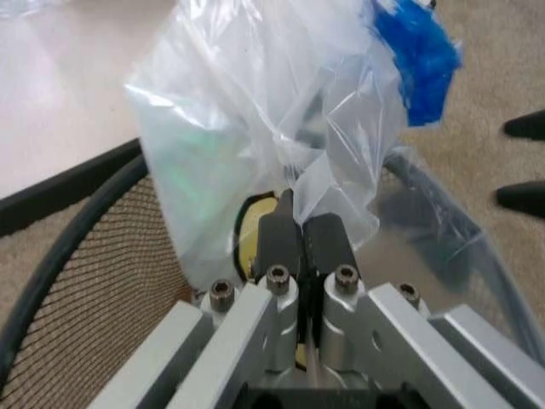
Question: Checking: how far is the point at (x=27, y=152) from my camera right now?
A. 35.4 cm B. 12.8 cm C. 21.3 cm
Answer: A. 35.4 cm

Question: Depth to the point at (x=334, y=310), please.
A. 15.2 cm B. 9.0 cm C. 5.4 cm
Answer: B. 9.0 cm

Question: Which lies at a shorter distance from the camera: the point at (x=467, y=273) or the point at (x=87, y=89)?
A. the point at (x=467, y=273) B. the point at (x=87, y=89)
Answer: B. the point at (x=87, y=89)

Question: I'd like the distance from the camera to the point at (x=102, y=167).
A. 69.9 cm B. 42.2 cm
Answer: B. 42.2 cm

